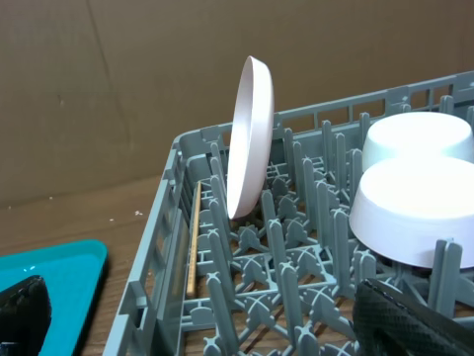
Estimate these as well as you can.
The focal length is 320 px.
> How far forward is the thin wooden stick located at (x=195, y=237), measured from the fingertips along where the gripper points (millimetres)?
253 mm
> In which direction and by how much should the end effector translate sideways to align with the thin wooden stick located at (x=195, y=237) (millimetres)?
8 mm left
